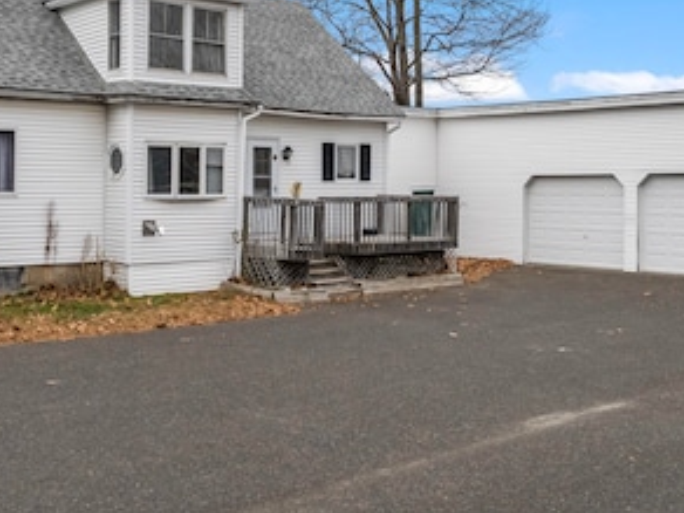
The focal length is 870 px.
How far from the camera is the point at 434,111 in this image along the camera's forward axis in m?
22.8

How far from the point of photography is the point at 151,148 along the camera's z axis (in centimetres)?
1510

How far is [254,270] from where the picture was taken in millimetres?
15890

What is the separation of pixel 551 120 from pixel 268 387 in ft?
46.4

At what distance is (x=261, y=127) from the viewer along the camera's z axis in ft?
58.6

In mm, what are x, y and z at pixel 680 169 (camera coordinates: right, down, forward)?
(7129, -1868, 18666)

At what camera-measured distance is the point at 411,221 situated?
17.0m

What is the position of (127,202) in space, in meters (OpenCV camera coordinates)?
(-3.72, -0.94, 14.89)

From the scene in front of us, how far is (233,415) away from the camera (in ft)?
24.1

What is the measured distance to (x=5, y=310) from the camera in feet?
42.9

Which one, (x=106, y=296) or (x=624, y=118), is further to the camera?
(x=624, y=118)

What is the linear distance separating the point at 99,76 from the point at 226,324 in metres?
5.89

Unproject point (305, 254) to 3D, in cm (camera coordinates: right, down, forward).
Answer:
(-66, -6, 1538)

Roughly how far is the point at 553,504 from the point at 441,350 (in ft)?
17.1

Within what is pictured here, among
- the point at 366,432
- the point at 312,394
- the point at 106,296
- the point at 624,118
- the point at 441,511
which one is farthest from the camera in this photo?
the point at 624,118

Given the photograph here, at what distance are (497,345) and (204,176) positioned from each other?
6953mm

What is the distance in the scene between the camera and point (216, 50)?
16104 millimetres

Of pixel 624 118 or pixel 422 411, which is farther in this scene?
pixel 624 118

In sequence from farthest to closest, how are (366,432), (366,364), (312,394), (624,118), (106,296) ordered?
(624,118), (106,296), (366,364), (312,394), (366,432)

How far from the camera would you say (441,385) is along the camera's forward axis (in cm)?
867

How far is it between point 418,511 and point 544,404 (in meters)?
3.06

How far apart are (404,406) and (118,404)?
2.49m

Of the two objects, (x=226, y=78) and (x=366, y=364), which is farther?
(x=226, y=78)
